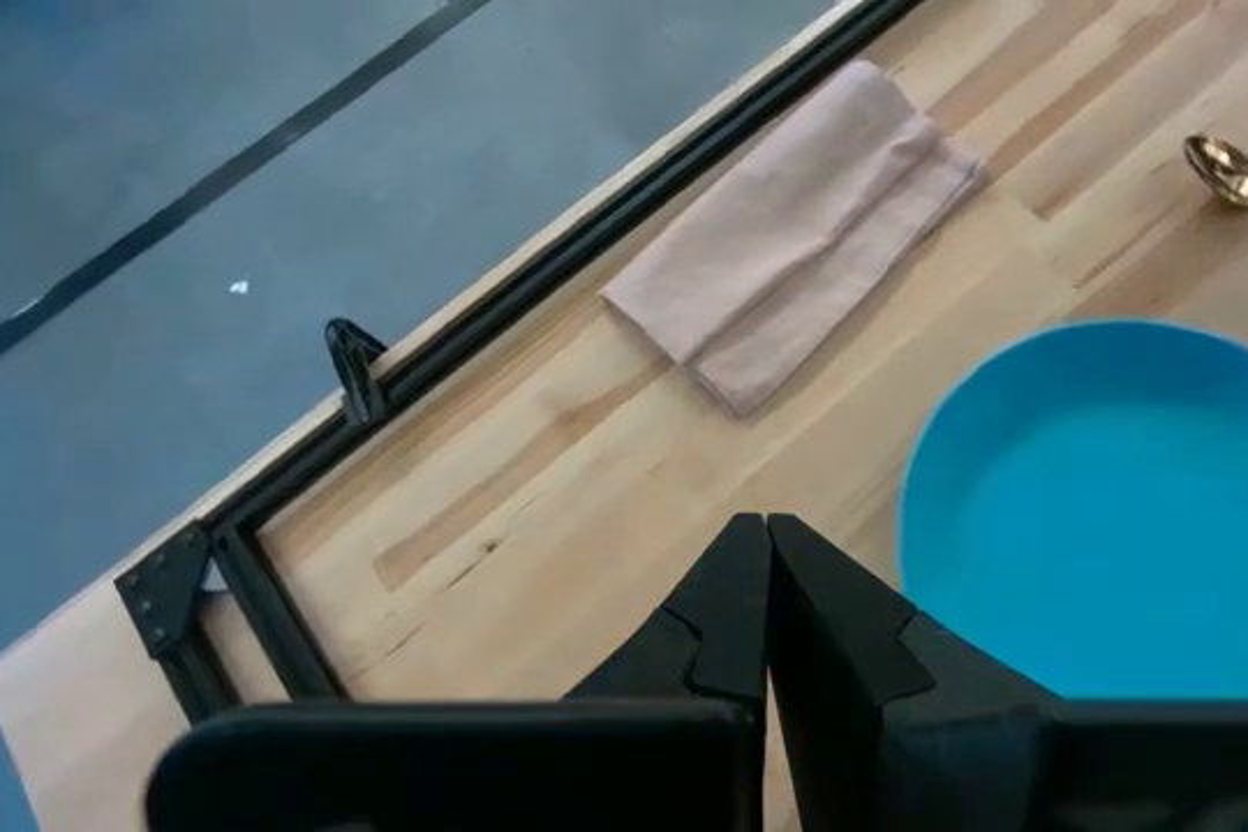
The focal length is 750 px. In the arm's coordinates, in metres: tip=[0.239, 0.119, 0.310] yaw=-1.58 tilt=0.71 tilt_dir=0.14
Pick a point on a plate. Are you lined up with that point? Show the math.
Plate: at (1161, 544)
Spot straight below the gripper: (804, 661)
Gap right in the image: about 0.198 m
Gap up in the image: about 0.060 m
Image right, in the arm's axes = (cos(yaw), sin(yaw)) = (cos(-1.58), sin(-1.58)) = (-0.009, -1.000)
Image up, in the arm's axes = (-sin(yaw), cos(yaw)) = (1.000, -0.009)
Move = gap right * image right + gap up * image up = 0.198 * (-0.009, -1.000) + 0.060 * (1.000, -0.009) = (0.058, -0.199) m
Target = tip + move = (0.239, 0.119) + (0.058, -0.199) = (0.297, -0.080) m
Distance to move = sqrt(0.058^2 + (-0.199)^2) = 0.207 m
Lined up (within 0.02 m)? 0.207 >= 0.02, so no
